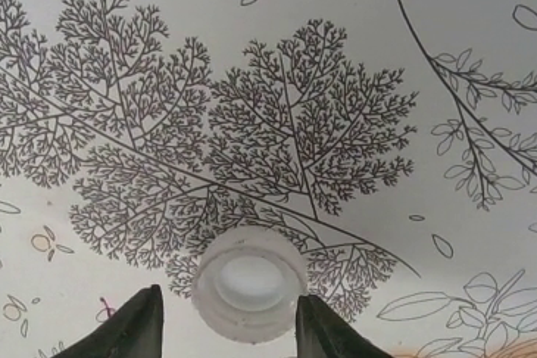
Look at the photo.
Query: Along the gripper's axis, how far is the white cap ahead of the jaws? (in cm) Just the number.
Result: 1.2
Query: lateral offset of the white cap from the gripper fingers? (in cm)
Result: 0.6 to the right
